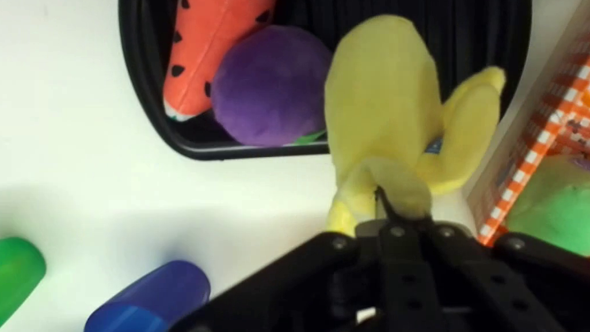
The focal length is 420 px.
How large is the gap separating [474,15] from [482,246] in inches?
7.71

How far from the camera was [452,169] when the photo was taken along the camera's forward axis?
6.34 inches

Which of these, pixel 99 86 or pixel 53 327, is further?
pixel 53 327

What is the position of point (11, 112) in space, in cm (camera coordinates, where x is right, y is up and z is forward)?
(-23.6, 4.5, 36.5)

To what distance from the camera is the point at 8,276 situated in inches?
14.44

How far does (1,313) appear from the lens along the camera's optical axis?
356 millimetres

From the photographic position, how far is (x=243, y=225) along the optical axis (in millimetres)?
353

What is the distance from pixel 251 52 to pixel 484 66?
149 mm

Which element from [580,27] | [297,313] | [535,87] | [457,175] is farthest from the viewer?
[535,87]

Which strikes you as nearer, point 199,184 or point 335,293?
point 335,293

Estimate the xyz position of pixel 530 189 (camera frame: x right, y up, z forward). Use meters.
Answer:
(0.141, -0.014, 0.247)

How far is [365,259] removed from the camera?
12.2cm

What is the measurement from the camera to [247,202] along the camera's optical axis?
345 millimetres

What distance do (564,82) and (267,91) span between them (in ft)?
0.489

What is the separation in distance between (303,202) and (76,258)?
226 millimetres

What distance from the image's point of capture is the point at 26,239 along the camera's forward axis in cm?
40.6

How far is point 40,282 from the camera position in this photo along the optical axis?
1.376 feet

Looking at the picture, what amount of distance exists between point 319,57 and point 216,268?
21.6 cm

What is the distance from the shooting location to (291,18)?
0.955 ft

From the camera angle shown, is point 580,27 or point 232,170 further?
point 232,170

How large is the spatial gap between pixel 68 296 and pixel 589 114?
46.3cm

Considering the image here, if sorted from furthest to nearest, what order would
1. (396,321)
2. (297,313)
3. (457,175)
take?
(457,175) > (297,313) > (396,321)

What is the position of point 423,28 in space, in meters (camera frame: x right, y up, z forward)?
(0.085, 0.091, 0.274)
